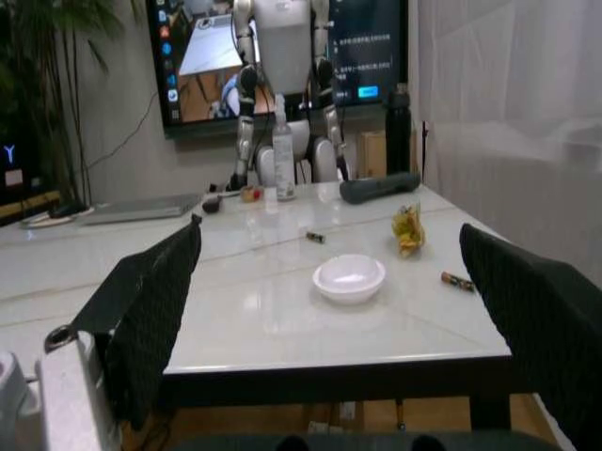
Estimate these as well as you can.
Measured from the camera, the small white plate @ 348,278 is 41.2 centimetres away.
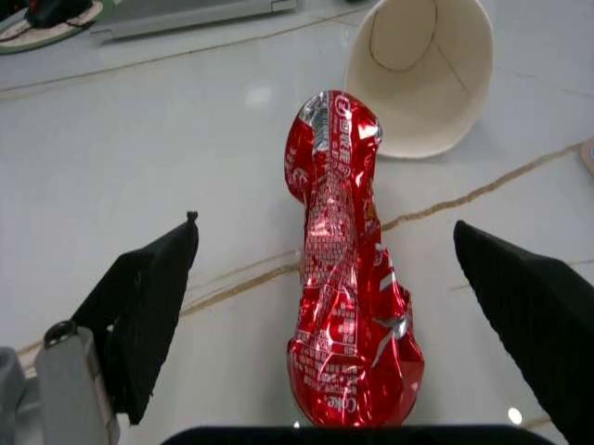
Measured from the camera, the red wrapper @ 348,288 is 11.4 centimetres away.
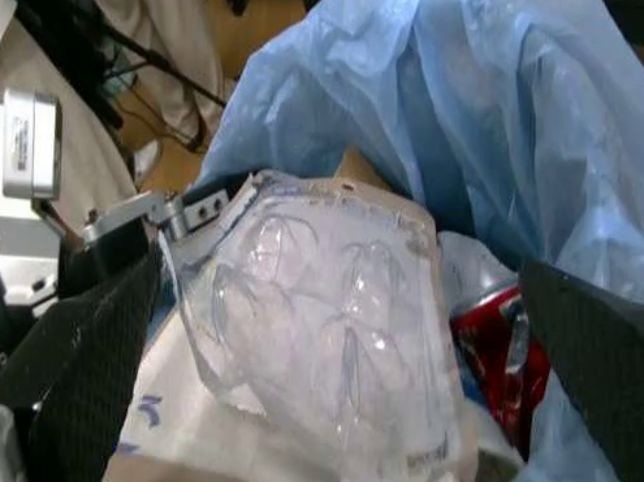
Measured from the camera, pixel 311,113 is 25.4 centimetres away.
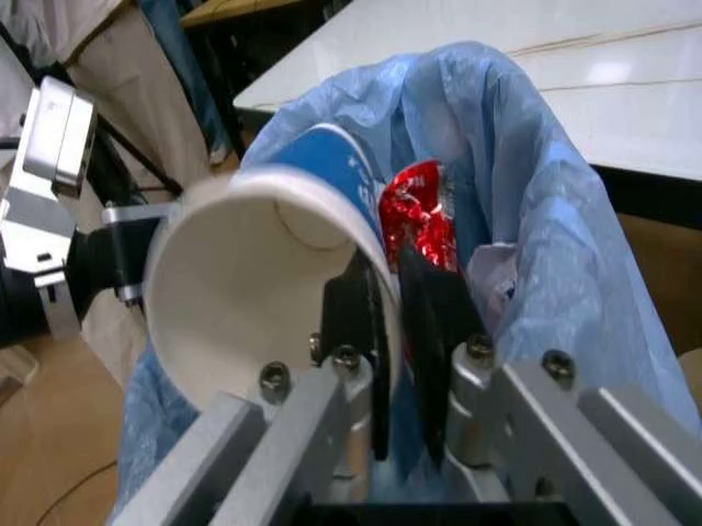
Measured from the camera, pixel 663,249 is 111.1 centimetres away.
